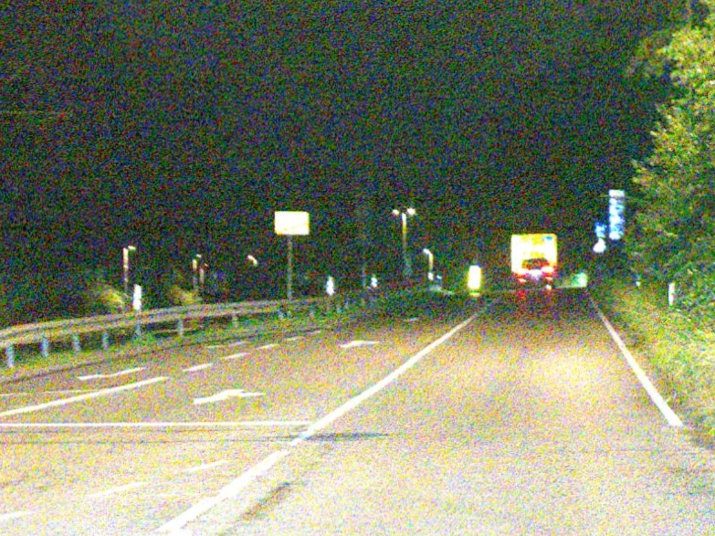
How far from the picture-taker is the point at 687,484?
23595 millimetres

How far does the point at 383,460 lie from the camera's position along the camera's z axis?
27039mm

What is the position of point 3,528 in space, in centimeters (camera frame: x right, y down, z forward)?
(-222, 162, 1960)

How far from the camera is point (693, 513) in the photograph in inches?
817

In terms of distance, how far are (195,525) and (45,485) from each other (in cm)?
387

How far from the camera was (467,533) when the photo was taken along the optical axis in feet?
62.9

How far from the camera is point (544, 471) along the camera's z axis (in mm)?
25259

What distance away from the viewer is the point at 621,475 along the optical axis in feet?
81.4

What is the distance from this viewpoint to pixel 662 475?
81.4 feet

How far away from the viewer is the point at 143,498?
2244cm

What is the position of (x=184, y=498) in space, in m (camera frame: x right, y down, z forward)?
(-1.24, 1.64, 22.39)

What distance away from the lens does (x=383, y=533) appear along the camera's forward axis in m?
19.3

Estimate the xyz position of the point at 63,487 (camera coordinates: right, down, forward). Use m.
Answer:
(-2.21, 1.63, 23.48)
